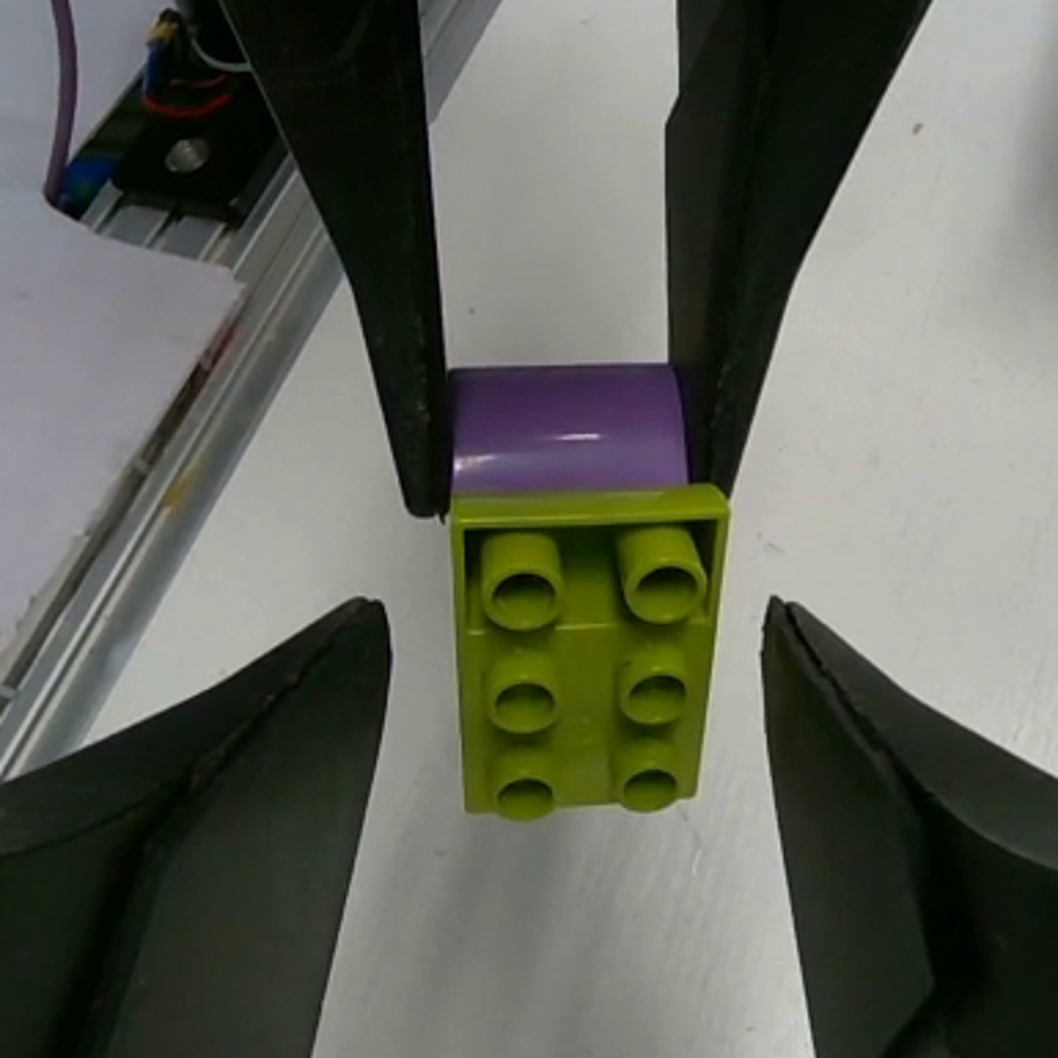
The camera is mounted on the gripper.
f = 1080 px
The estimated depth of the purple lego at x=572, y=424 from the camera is 14.1 cm.
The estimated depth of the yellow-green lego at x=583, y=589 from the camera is 12.8 cm.
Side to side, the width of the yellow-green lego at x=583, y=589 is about 3.1 cm.
